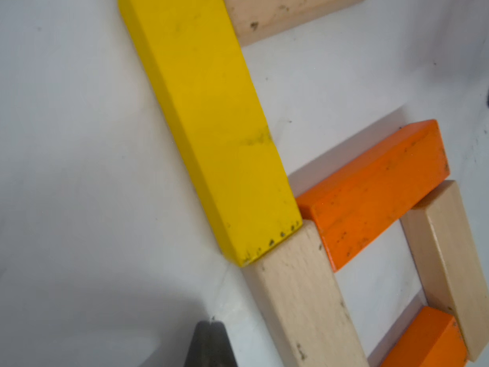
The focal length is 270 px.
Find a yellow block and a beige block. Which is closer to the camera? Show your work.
Yellow block: pixel (172, 9), depth ≈ 7.7 cm
Beige block: pixel (436, 226), depth ≈ 12.9 cm
Compare the depths: 7.7 < 12.9
Closer: yellow block
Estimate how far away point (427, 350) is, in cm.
13.1
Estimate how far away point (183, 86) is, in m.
0.08
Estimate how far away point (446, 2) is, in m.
0.15
